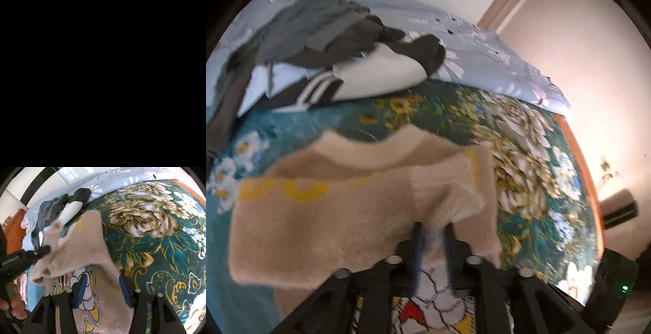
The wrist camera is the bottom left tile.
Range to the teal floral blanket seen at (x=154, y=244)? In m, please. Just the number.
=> 0.147
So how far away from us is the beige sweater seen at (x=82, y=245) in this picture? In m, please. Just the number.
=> 0.155
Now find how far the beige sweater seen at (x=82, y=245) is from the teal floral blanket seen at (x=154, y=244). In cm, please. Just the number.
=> 15.6
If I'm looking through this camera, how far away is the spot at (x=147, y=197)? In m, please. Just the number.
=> 0.209
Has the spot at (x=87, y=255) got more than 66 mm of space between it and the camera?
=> yes
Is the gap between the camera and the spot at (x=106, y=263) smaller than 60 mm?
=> no
